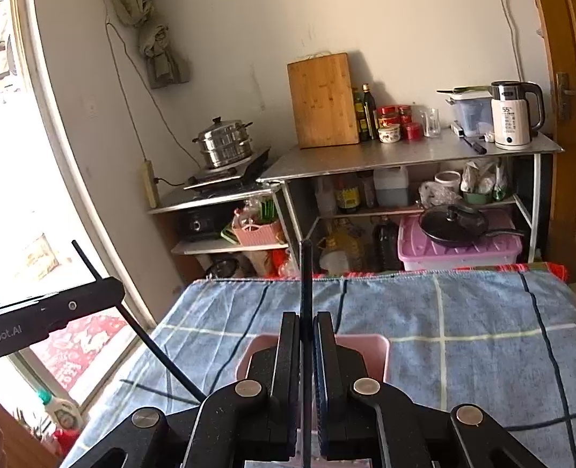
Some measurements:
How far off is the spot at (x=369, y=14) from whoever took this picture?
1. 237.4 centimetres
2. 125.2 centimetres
2

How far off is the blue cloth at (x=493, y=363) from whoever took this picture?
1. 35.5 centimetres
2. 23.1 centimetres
1

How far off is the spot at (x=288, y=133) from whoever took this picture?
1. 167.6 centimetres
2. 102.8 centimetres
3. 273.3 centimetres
1

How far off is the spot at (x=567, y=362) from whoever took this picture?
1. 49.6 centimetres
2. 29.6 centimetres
2

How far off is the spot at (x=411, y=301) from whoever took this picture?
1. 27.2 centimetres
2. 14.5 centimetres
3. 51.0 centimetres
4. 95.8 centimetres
3

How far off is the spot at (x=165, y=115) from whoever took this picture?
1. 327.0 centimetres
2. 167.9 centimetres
2

